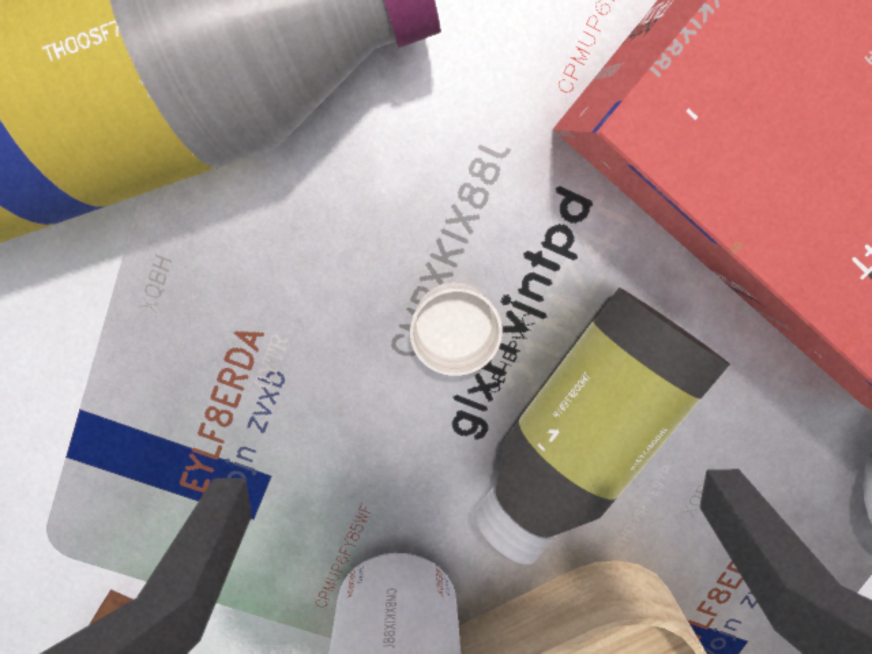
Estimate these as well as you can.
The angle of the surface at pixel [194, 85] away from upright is 68 degrees.
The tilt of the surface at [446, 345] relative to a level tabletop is 0 degrees.
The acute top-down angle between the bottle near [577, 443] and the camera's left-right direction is 57 degrees.
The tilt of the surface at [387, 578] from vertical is 0 degrees.
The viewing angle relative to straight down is 19 degrees.
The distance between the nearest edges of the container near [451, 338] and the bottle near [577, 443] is 0.02 m.
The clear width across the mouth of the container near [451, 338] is 0.03 m.
